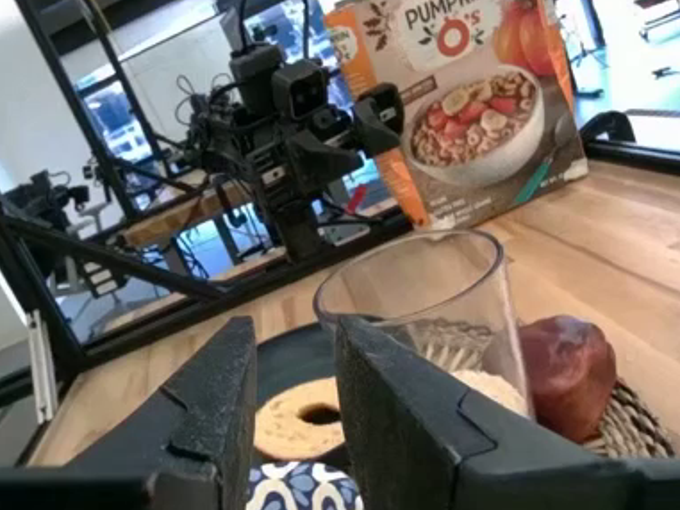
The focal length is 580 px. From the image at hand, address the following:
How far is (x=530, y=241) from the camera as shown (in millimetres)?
608

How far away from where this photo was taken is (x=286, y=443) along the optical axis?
1.270 feet

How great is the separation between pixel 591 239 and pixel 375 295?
34.0 cm

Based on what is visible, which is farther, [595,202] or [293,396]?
[595,202]

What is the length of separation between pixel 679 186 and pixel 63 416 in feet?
2.240

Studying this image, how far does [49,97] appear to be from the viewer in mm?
3448

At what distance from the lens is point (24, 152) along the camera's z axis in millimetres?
3477

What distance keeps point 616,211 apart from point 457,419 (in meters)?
0.581

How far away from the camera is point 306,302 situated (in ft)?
2.213

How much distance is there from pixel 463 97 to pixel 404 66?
0.079 m

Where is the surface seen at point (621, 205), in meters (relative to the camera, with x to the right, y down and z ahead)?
(0.268, -0.047, 0.604)

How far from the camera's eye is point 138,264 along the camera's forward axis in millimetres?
727

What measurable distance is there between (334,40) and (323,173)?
0.142 m

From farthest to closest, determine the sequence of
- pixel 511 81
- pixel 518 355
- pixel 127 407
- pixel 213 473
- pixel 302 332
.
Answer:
pixel 511 81 > pixel 127 407 > pixel 302 332 > pixel 518 355 > pixel 213 473

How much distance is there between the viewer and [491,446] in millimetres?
66

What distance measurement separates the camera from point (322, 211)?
2.738 feet

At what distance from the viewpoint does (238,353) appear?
3.40 inches

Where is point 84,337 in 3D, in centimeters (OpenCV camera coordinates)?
(-35.7, 11.7, 77.5)

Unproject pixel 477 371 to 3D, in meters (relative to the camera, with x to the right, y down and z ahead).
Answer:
(0.052, 0.045, 0.235)

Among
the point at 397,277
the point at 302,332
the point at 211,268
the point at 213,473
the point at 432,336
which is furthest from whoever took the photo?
the point at 211,268

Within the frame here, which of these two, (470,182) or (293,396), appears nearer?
(293,396)

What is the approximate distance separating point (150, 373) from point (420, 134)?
40.8cm

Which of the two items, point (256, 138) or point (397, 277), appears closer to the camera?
point (397, 277)
